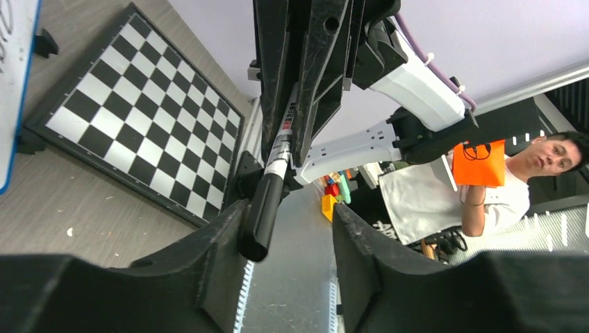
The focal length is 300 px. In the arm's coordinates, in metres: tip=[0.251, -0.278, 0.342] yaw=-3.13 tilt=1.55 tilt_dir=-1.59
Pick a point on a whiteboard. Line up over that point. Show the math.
Whiteboard: at (15, 72)
Going straight down, the gripper lands at: (25, 297)
Error right in the picture ~ -0.117 m
Error up in the picture ~ 0.196 m
Picture right, in the arm's axes = (cos(yaw), sin(yaw)) = (cos(-3.13), sin(-3.13)) = (-1.000, -0.012)
Picture up, in the arm's axes = (-sin(yaw), cos(yaw)) = (0.012, -1.000)
Move = error right * picture right + error up * picture up = -0.117 * (-1.000, -0.012) + 0.196 * (0.012, -1.000) = (0.119, -0.195) m
Goal = tip + move = (0.251, -0.278) + (0.119, -0.195) = (0.370, -0.473) m
Distance to move = sqrt(0.119**2 + (-0.195)**2) = 0.228 m
Lined up to begin with (within 0.02 m)? 0.228 >= 0.02, so no
